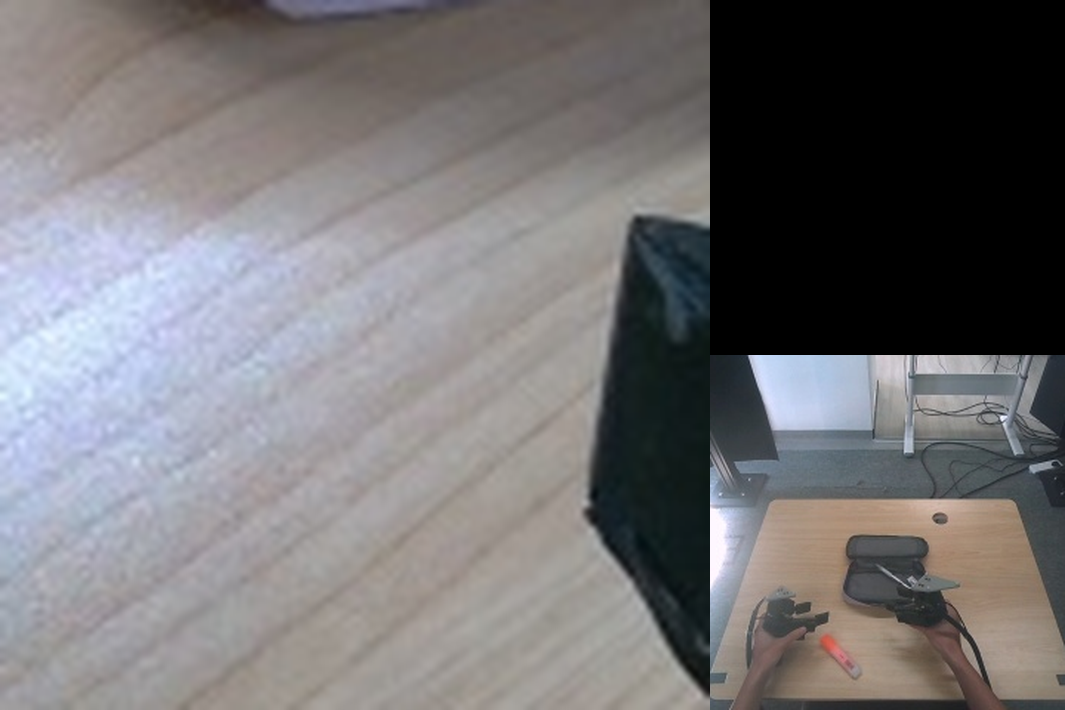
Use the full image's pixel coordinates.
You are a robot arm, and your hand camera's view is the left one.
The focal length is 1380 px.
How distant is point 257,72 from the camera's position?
0.564ft

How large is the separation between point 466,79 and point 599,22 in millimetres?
31

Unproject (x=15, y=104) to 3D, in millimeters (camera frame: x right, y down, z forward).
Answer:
(-38, -28, 151)

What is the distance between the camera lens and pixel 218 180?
16.1 cm

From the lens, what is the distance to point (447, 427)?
0.527ft

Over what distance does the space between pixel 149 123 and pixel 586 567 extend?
0.231ft

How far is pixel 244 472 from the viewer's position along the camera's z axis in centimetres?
14.4

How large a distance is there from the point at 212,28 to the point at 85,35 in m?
0.018

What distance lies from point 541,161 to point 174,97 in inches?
2.09

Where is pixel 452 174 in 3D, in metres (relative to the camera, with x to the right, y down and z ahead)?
(0.011, -0.023, 0.181)

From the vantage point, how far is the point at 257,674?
0.134 metres

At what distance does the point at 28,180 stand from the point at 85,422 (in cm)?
2.9

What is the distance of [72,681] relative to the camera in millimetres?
124

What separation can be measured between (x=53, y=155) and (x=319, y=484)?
4.7 centimetres

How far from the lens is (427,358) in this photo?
6.46 inches

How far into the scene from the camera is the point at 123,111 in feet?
0.520

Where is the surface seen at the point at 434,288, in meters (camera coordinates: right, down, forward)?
(0.009, -0.008, 0.170)

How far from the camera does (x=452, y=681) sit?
14.5cm
